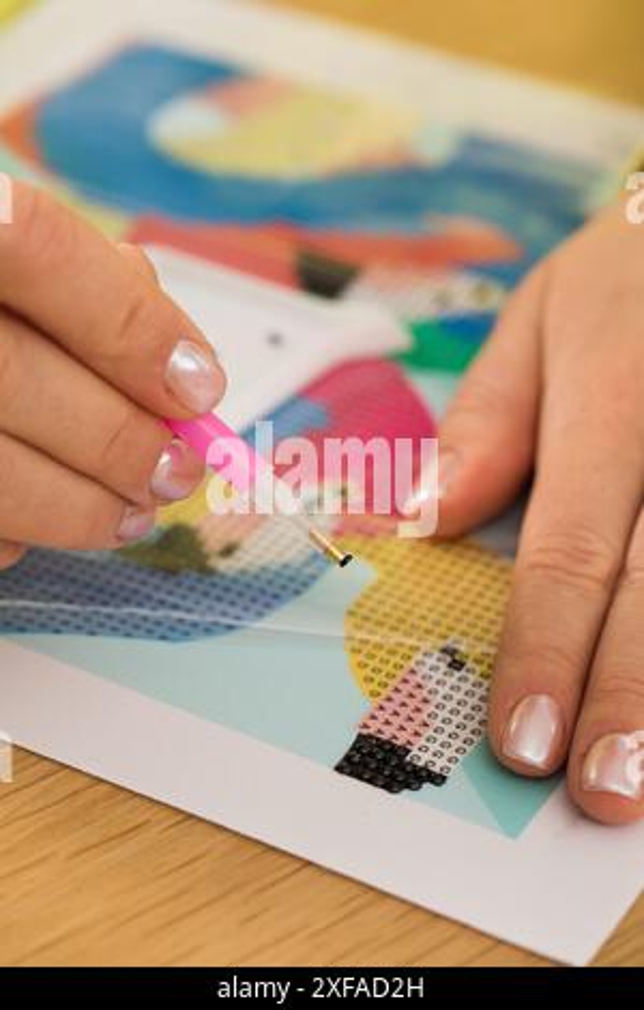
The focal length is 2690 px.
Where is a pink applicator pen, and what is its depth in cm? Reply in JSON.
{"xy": [252, 475], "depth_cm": 48.8}
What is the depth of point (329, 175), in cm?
65.8
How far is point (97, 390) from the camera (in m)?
0.481
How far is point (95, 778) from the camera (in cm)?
47.9
